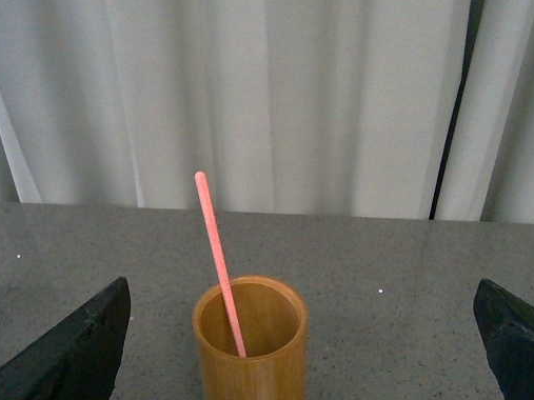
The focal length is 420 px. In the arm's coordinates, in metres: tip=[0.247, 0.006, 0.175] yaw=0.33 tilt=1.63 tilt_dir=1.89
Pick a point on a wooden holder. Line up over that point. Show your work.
Wooden holder: pixel (251, 385)
Spot straight below the gripper: below the image
Error right in the image ≈ -0.017 m
Error up in the image ≈ 0.103 m
Image right, in the arm's axes = (cos(yaw), sin(yaw)) = (cos(0.33), sin(0.33)) = (0.946, 0.324)
Image up, in the arm's axes = (-sin(yaw), cos(yaw)) = (-0.324, 0.946)
Move = error right × image right + error up × image up = -0.017 × (0.946, 0.324) + 0.103 × (-0.324, 0.946) = (-0.049, 0.092) m
Target = tip + move = (0.247, 0.006) + (-0.049, 0.092) = (0.198, 0.098) m
Length of the move = √((-0.049)² + 0.092²) = 0.104 m
Lined up already (within 0.02 m)? 0.104 ≥ 0.02, so no
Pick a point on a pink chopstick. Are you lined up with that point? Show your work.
Pink chopstick: pixel (219, 265)
Spot straight below the gripper: below the image
Error right in the image ≈ -0.040 m
Error up in the image ≈ 0.170 m
Image right, in the arm's axes = (cos(yaw), sin(yaw)) = (cos(0.33), sin(0.33)) = (0.946, 0.324)
Image up, in the arm's axes = (-sin(yaw), cos(yaw)) = (-0.324, 0.946)
Move = error right × image right + error up × image up = -0.040 × (0.946, 0.324) + 0.170 × (-0.324, 0.946) = (-0.093, 0.148) m
Target = tip + move = (0.247, 0.006) + (-0.093, 0.148) = (0.154, 0.154) m
Length of the move = √((-0.093)² + 0.148²) = 0.175 m
Lined up (within 0.02 m)? 0.175 ≥ 0.02, so no
